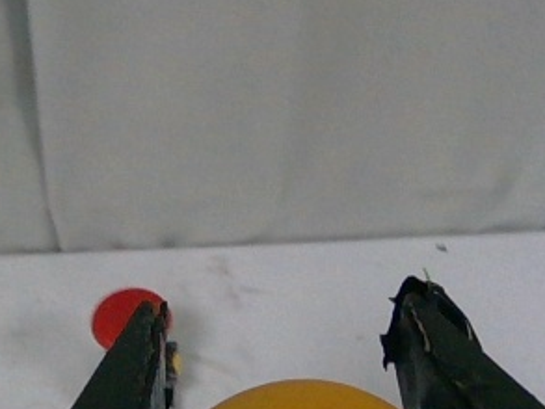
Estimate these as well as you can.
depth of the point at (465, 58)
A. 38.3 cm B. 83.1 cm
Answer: A.
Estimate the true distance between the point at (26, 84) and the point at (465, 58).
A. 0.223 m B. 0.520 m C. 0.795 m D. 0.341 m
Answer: A.
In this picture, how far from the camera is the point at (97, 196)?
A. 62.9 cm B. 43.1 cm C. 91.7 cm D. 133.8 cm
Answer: B.
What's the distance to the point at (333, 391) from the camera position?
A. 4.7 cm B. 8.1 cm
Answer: B.
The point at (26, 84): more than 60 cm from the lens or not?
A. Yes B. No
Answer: B.
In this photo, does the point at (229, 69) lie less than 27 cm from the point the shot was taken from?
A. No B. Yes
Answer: A.
